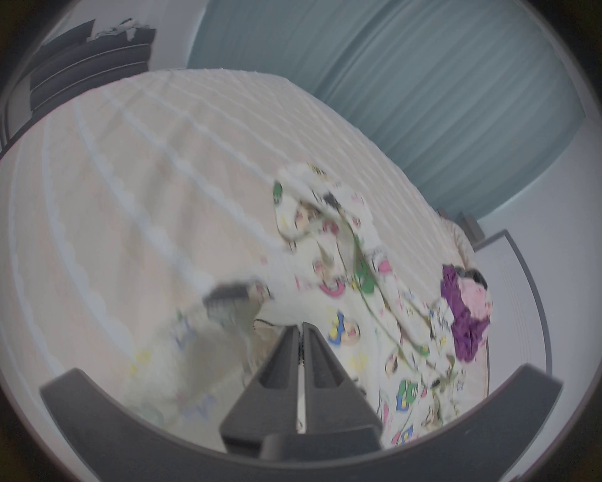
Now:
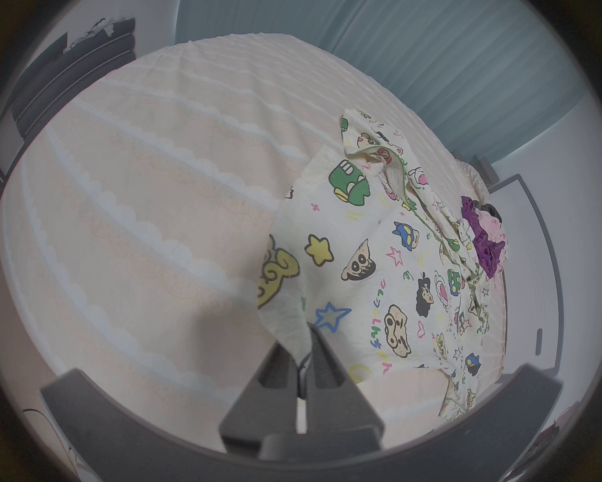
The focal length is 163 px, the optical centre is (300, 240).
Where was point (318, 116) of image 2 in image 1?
[238, 177]
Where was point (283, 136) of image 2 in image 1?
[157, 214]
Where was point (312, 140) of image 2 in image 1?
[201, 217]
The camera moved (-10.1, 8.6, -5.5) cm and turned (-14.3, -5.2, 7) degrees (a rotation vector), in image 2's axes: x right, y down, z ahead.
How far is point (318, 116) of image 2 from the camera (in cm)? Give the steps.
Same point in image 1: (238, 177)
Lens distortion: too large to triangulate
Depth by eye ≈ 22.4 cm
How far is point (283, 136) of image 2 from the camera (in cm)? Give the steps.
Same point in image 1: (157, 214)
Lens distortion: too large to triangulate
Depth by eye ≈ 17.5 cm
